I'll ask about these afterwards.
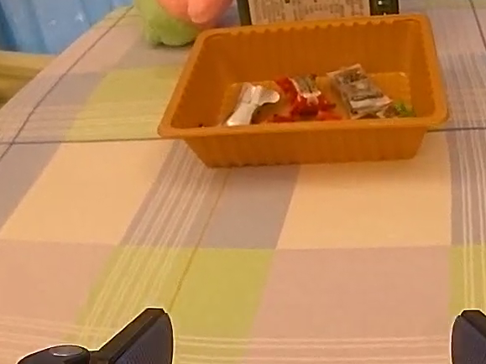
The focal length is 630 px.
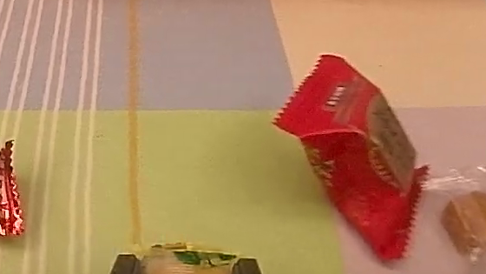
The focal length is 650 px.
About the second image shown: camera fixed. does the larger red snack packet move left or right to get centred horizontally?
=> left
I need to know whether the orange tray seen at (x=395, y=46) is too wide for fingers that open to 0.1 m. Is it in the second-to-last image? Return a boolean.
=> true
